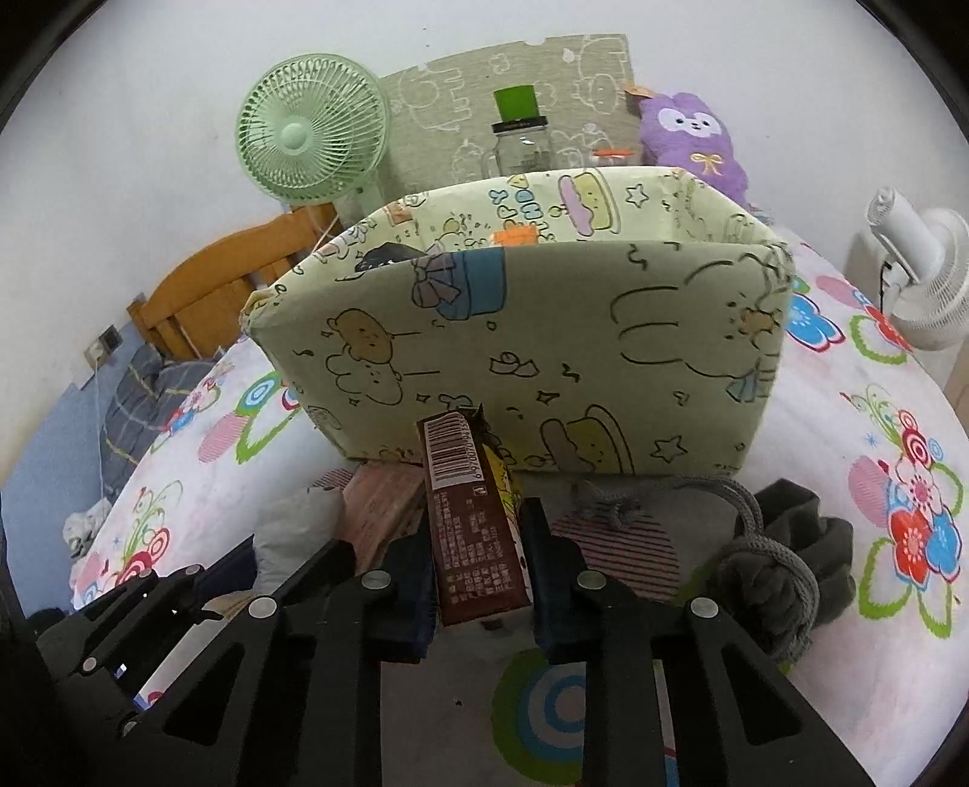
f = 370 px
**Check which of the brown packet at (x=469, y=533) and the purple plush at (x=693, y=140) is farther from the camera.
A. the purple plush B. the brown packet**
A

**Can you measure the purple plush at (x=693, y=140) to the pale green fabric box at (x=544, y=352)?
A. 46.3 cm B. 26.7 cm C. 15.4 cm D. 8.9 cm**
A

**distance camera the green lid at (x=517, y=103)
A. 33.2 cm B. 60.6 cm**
A

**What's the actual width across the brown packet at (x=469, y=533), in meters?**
0.019 m.

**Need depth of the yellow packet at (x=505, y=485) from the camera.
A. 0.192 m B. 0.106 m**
B

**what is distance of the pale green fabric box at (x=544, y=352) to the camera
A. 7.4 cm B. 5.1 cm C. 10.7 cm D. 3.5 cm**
C

